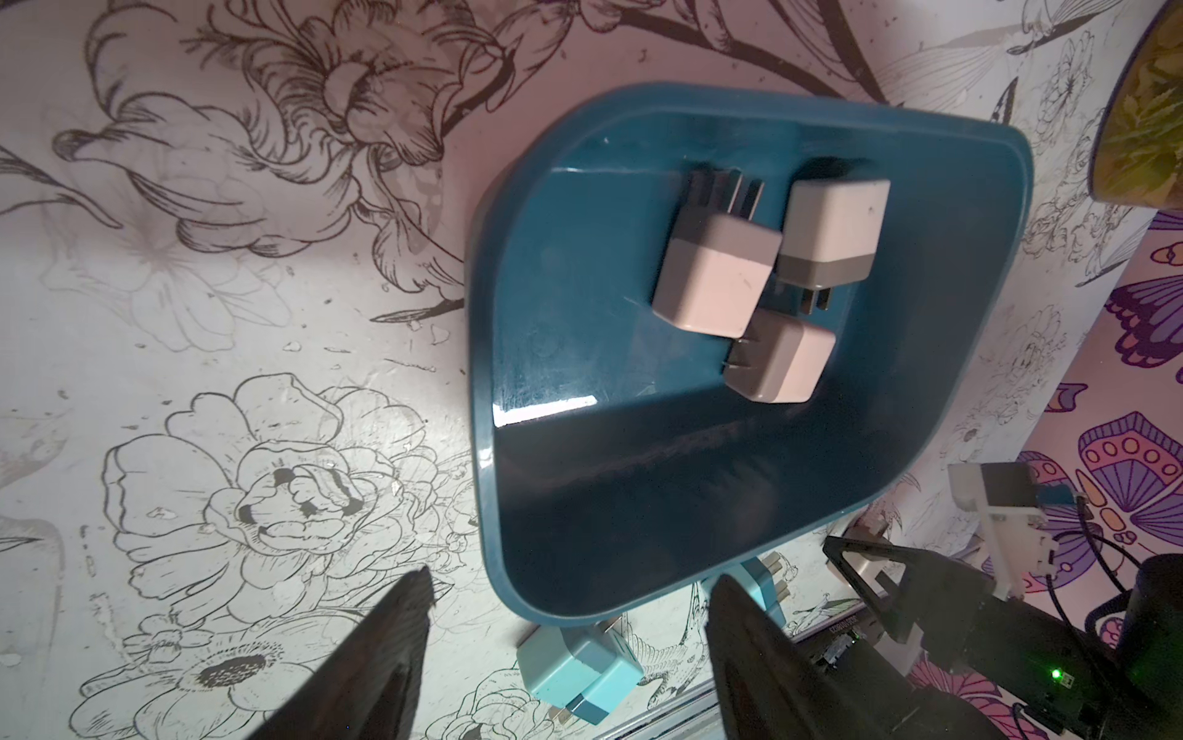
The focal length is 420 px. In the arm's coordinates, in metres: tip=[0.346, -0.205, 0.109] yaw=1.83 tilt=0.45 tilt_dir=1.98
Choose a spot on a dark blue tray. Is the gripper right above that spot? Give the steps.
Dark blue tray: pixel (655, 479)
Going straight down, the gripper lands at: (473, 403)
Error right in the picture ≈ 0.084 m
Error up in the picture ≈ -0.051 m
Picture right, in the arm's axes = (cos(yaw), sin(yaw)) = (cos(1.83), sin(1.83)) = (-0.256, 0.967)
Picture up, in the arm's axes = (-sin(yaw), cos(yaw)) = (-0.967, -0.256)
Move = error right × picture right + error up × picture up = 0.084 × (-0.256, 0.967) + (-0.051) × (-0.967, -0.256) = (0.028, 0.094) m
Goal = tip + move = (0.346, -0.205) + (0.028, 0.094) = (0.374, -0.111) m
Distance to move = √(0.028² + 0.094²) = 0.098 m
Lined up (within 0.02 m)? 0.098 ≥ 0.02, so no
